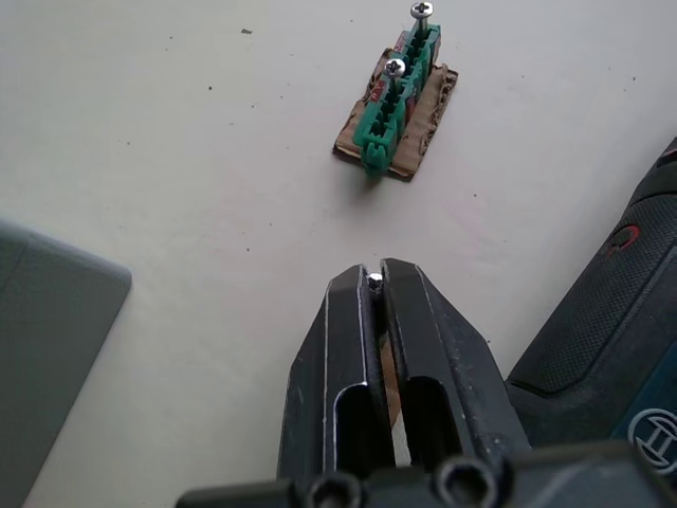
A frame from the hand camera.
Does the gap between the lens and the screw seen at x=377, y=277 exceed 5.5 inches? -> no
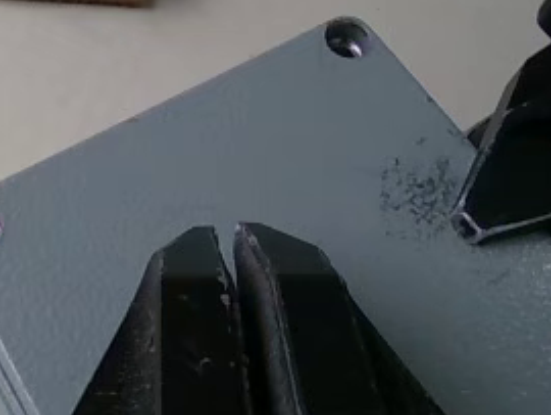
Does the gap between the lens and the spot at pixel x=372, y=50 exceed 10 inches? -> no
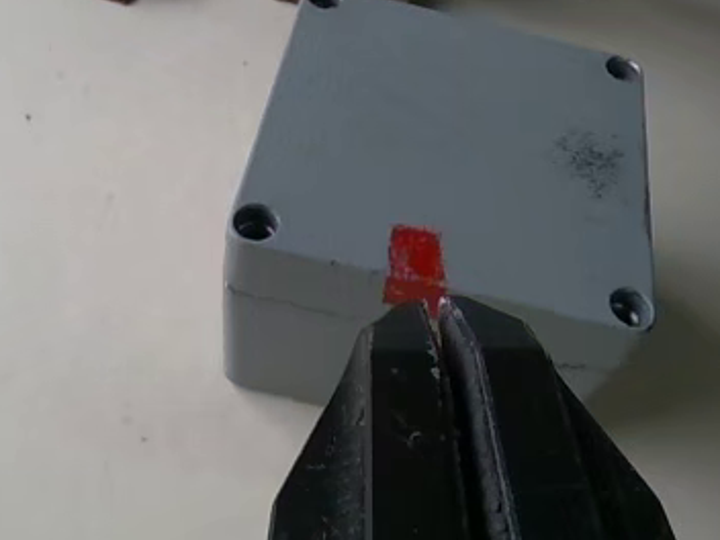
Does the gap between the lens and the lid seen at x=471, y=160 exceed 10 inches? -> no
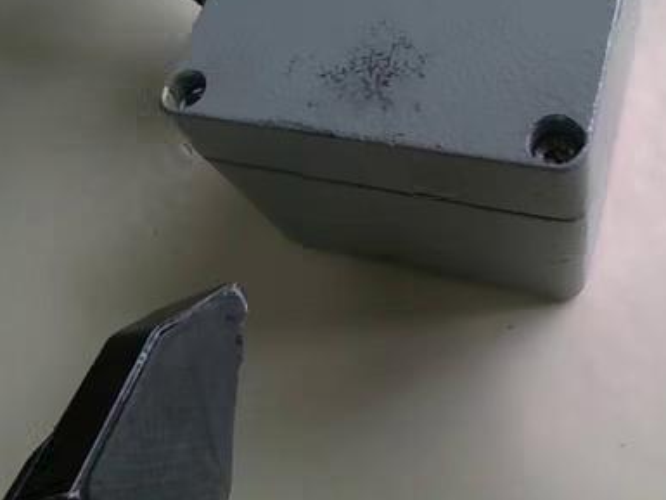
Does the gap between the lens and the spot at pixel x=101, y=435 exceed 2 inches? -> yes
